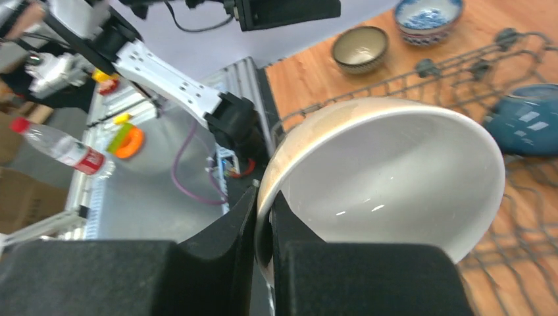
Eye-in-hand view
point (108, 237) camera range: 25.5 inches.
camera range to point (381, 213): 7.1 inches.
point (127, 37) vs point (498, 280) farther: Point (127, 37).
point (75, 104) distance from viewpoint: 48.9 inches.
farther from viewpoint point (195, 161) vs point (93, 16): Point (195, 161).
